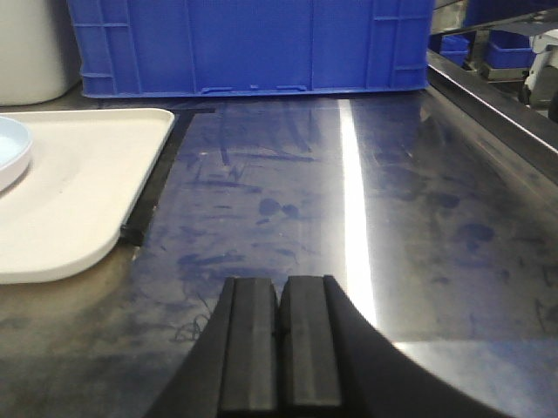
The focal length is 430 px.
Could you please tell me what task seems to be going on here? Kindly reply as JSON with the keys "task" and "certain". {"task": "unclear; the gripper is over a mostly empty stretch of table and no object is visibly being handled", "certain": false}
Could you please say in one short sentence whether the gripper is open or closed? The gripper looks closed or very nearly so.
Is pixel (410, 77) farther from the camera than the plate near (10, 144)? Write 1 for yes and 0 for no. 1
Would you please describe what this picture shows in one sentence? A black gripper reaches over a shiny metal table, with a cream tray holding a round white dish on the left and a blue plastic crate at the back.
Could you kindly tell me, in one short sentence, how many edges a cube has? A cube has 12 edges.
